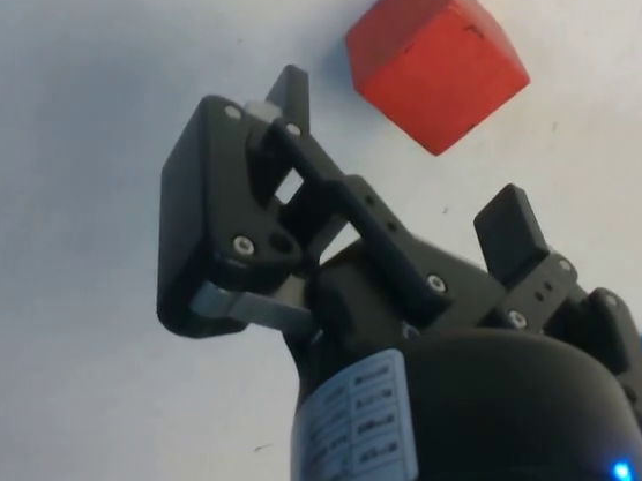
[INFO] distance between the surface at <82, 25> and the surface at <76, 72> (inches): 1
[INFO] estimated depth of the surface at <103, 62> (inches): 12
[INFO] the surface at <401, 39> z-depth (inches): 10
[INFO] the surface at <226, 430> camera distance (inches): 20
[INFO] the surface at <617, 37> distance to camera (inches): 13
[INFO] the surface at <82, 25> observed depth (inches): 12
